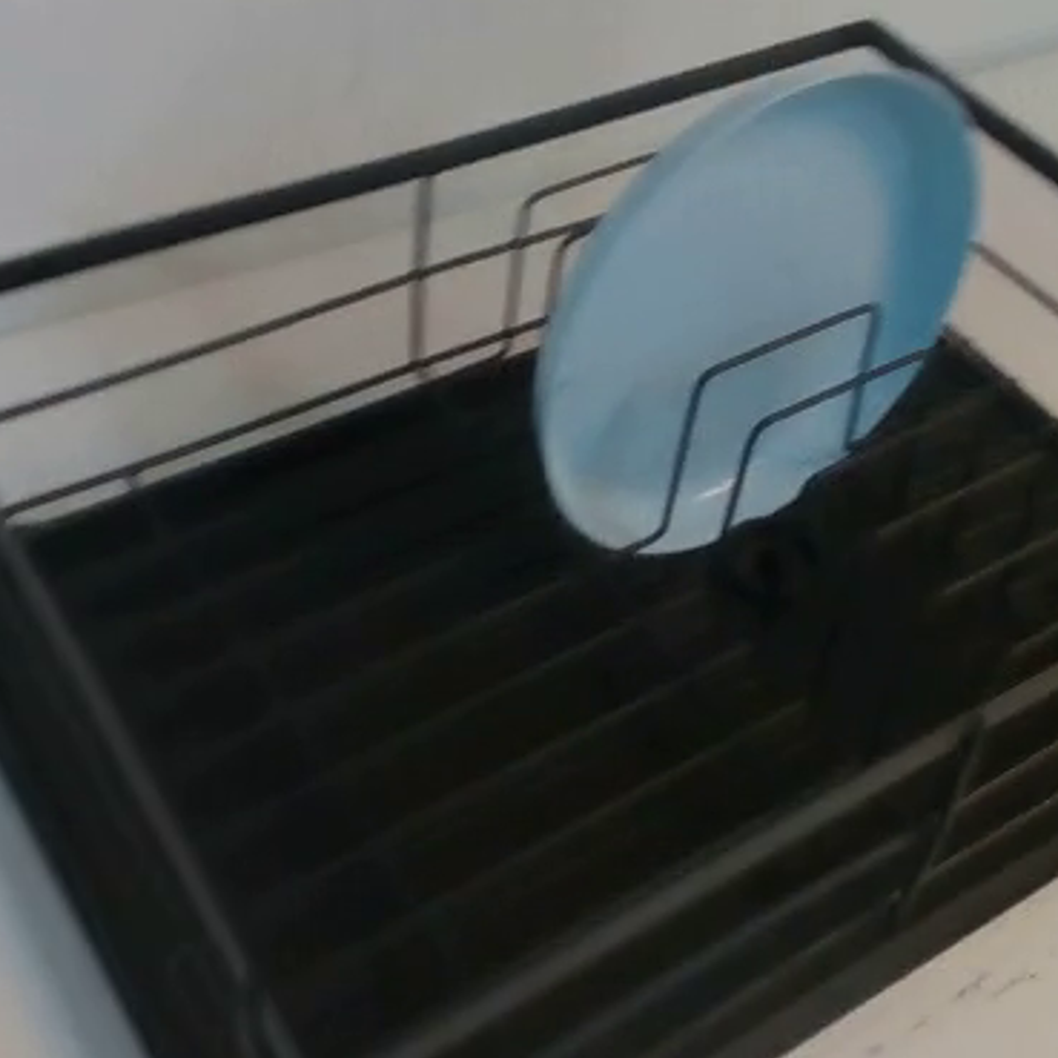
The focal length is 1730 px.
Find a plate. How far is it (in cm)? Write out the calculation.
Location: (749, 313)
Edge pixels: (554, 501), (956, 100)
Apparent size = sqrt((956 - 554)**2 + (501 - 100)**2) = 568 px
Physical size ~ 17.8 cm
Distance from the camera = focal length * physical size / apparent size = 1730 * 17.8 / 568 = 54.2 cm
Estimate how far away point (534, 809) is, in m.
0.535
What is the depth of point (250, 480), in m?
0.640
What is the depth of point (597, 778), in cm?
54.5
